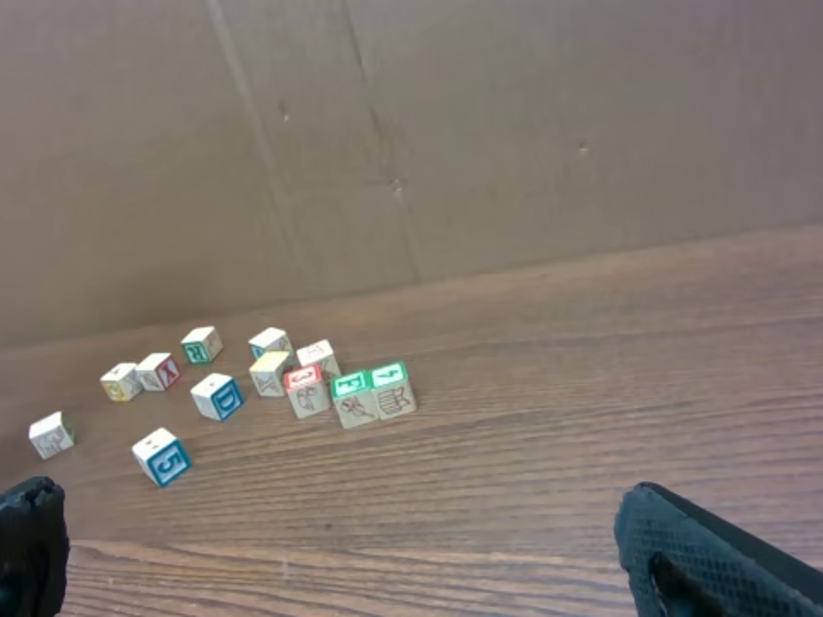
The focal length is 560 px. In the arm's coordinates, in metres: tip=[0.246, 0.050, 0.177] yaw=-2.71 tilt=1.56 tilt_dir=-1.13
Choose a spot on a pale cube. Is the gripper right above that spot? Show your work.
Pale cube: at (216, 395)
Going straight down, the gripper lands: below the picture
Offset right in the picture: about -0.184 m
Offset up in the picture: about 0.349 m
Picture right, in the arm's axes = (cos(yaw), sin(yaw)) = (cos(-2.71), sin(-2.71)) = (-0.908, -0.418)
Picture up, in the arm's axes = (-sin(yaw), cos(yaw)) = (0.418, -0.908)
Move = offset right * picture right + offset up * picture up = -0.184 * (-0.908, -0.418) + 0.349 * (0.418, -0.908) = (0.313, -0.240) m
Goal = tip + move = (0.246, 0.050) + (0.313, -0.240) = (0.559, -0.190) m
Distance to move = sqrt(0.313^2 + (-0.240)^2) = 0.394 m
Lined up (within 0.02 m)? 0.394 >= 0.02, so no
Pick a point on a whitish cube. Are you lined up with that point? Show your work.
Whitish cube: at (354, 401)
Going straight down, the gripper lands: below the picture
Offset right in the picture: about -0.054 m
Offset up in the picture: about 0.288 m
Picture right, in the arm's axes = (cos(yaw), sin(yaw)) = (cos(-2.71), sin(-2.71)) = (-0.908, -0.418)
Picture up, in the arm's axes = (-sin(yaw), cos(yaw)) = (0.418, -0.908)
Move = offset right * picture right + offset up * picture up = -0.054 * (-0.908, -0.418) + 0.288 * (0.418, -0.908) = (0.169, -0.239) m
Goal = tip + move = (0.246, 0.050) + (0.169, -0.239) = (0.415, -0.189) m
Distance to move = sqrt(0.169^2 + (-0.239)^2) = 0.293 m
Lined up (within 0.02 m)? 0.293 >= 0.02, so no
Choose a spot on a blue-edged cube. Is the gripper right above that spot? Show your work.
Blue-edged cube: at (160, 451)
Going straight down, the gripper lands: below the picture
Offset right in the picture: about -0.213 m
Offset up in the picture: about 0.276 m
Picture right, in the arm's axes = (cos(yaw), sin(yaw)) = (cos(-2.71), sin(-2.71)) = (-0.908, -0.418)
Picture up, in the arm's axes = (-sin(yaw), cos(yaw)) = (0.418, -0.908)
Move = offset right * picture right + offset up * picture up = -0.213 * (-0.908, -0.418) + 0.276 * (0.418, -0.908) = (0.309, -0.162) m
Goal = tip + move = (0.246, 0.050) + (0.309, -0.162) = (0.555, -0.112) m
Distance to move = sqrt(0.309^2 + (-0.162)^2) = 0.349 m
Lined up (within 0.02 m)? 0.349 >= 0.02, so no
